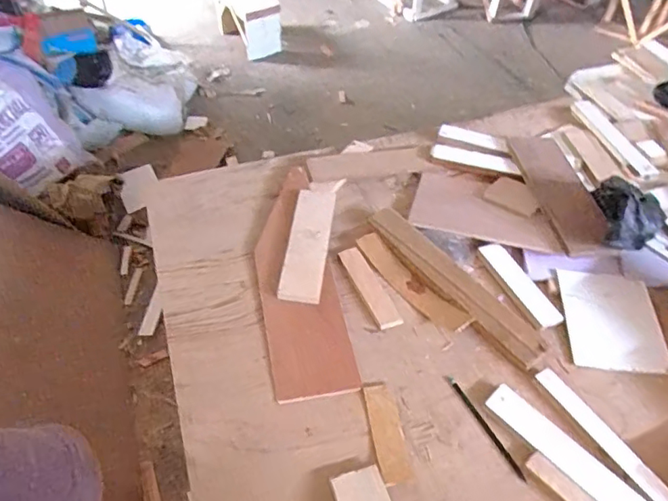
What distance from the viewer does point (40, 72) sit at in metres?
1.992

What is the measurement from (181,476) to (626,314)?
121.0 cm

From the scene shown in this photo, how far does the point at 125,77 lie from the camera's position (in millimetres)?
2569

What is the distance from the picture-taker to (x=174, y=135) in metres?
2.335

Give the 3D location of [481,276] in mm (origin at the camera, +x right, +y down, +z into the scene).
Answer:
(259, 46, 964)

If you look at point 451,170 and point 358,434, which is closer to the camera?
point 358,434

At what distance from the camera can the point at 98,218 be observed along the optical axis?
190.1cm

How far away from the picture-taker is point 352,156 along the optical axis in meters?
1.183

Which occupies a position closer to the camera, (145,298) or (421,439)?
(421,439)

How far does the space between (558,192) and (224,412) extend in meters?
0.736

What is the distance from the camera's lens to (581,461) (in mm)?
749

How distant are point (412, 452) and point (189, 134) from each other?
1932 millimetres

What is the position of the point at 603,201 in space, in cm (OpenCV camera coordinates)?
(48.6, -8.9, 100.1)

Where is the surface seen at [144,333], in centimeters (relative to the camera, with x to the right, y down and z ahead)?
(-59.8, 26.2, 167.5)

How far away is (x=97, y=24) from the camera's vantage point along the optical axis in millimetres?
2536

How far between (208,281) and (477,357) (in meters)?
0.462

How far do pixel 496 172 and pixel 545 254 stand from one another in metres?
0.217

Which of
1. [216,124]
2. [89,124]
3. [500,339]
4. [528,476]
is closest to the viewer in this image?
[528,476]

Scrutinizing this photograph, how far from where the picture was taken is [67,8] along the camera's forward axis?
2.328 meters

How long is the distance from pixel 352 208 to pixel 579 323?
44.5 centimetres

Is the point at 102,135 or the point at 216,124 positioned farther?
the point at 216,124

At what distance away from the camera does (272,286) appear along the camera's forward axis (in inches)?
35.71

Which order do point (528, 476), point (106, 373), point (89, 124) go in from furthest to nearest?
1. point (89, 124)
2. point (106, 373)
3. point (528, 476)
